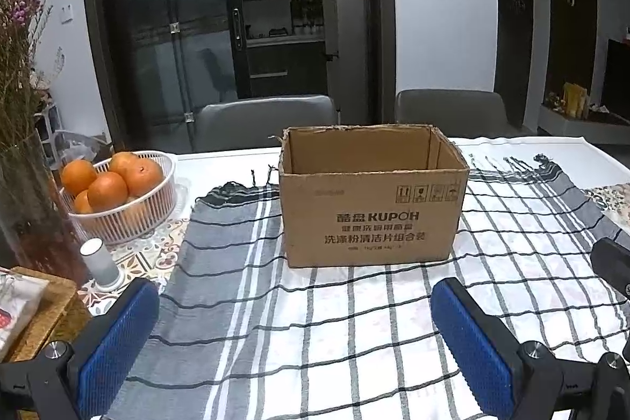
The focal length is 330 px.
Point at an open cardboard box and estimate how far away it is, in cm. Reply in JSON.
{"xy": [374, 208], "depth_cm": 38.4}
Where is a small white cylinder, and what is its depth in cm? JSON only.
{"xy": [97, 262], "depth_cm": 39.9}
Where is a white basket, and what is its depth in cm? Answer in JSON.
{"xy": [127, 198], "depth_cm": 51.2}
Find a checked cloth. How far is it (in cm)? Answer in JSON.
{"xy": [352, 359], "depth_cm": 31.6}
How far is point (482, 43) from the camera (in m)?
1.398
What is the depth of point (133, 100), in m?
1.686
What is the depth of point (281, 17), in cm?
336.2
